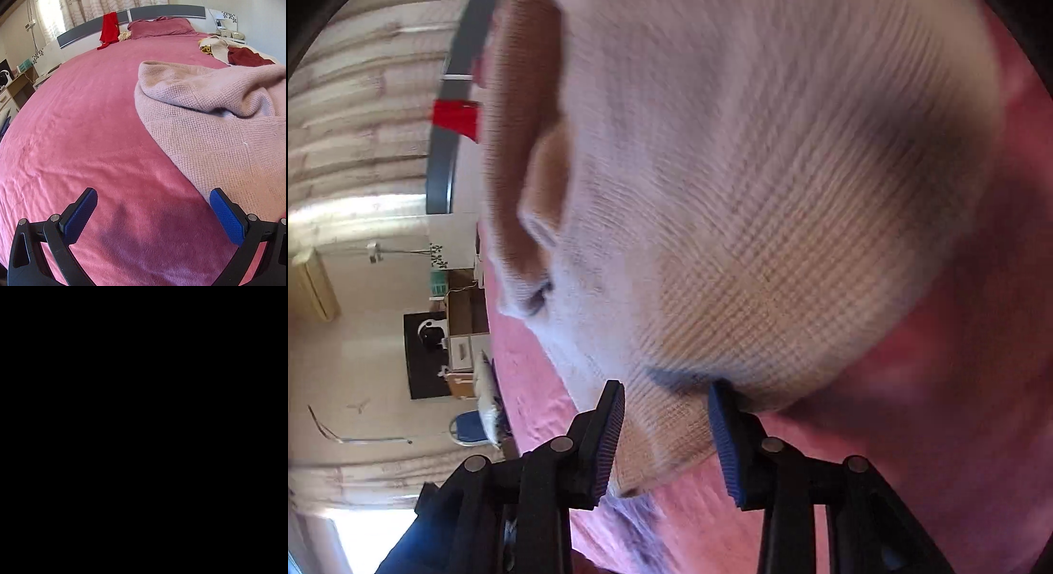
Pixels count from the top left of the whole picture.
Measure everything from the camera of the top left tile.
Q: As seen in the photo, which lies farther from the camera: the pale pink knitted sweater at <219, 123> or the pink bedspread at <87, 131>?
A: The pink bedspread sits farther back.
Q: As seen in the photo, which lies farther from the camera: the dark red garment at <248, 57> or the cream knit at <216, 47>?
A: The cream knit sits farther back.
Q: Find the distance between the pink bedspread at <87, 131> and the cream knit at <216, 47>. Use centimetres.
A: The distance is about 57.3 cm.
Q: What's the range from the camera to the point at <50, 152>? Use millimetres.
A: 237 mm.
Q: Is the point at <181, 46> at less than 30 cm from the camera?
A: nope
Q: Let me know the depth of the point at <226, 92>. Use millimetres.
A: Depth: 162 mm.
